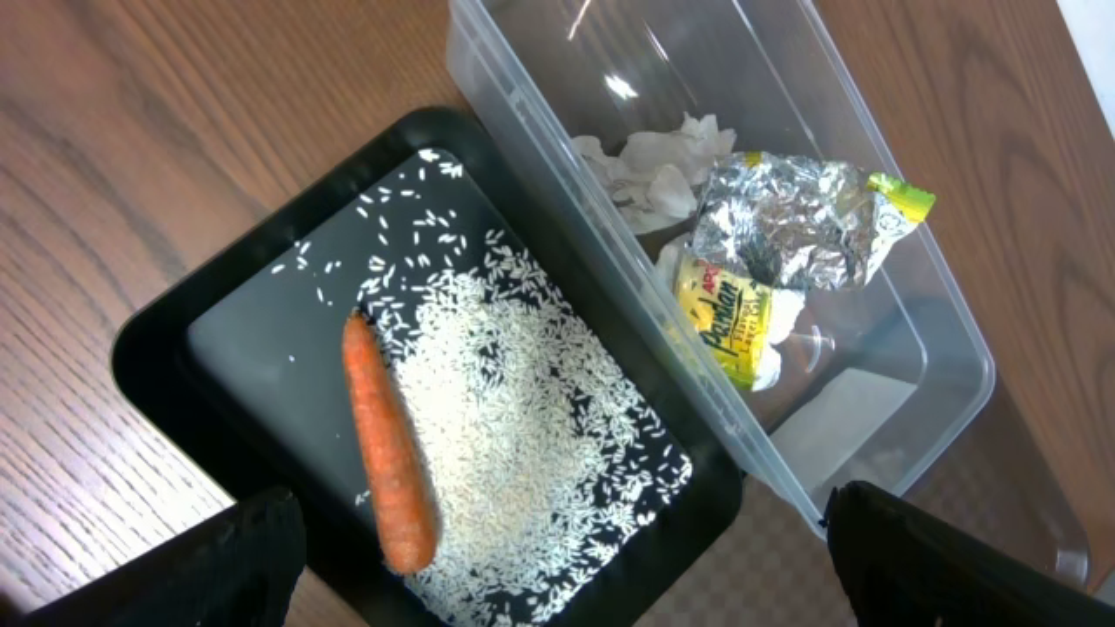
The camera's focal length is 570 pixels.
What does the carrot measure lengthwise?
About 5.0 inches
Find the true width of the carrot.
About 0.9 inches
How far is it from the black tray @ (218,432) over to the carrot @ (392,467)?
About 3.3 inches
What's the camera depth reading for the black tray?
About 10.5 inches
